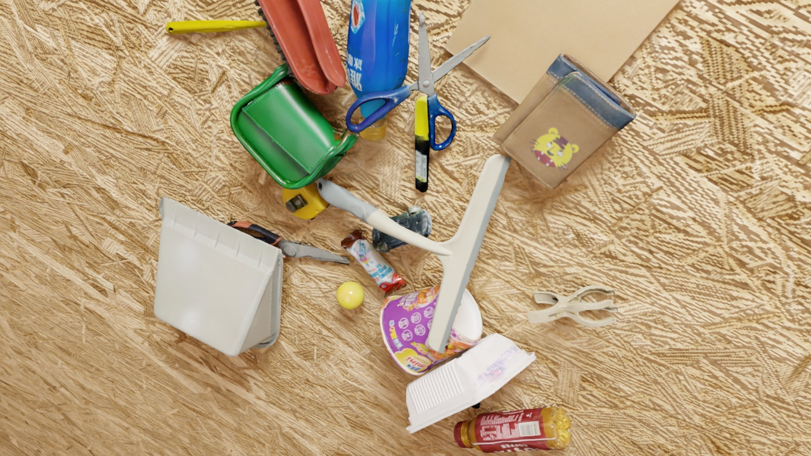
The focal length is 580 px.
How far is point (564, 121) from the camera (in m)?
0.547
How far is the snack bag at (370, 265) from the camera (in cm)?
79.2
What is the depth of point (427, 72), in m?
0.584
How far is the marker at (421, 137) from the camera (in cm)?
66.5
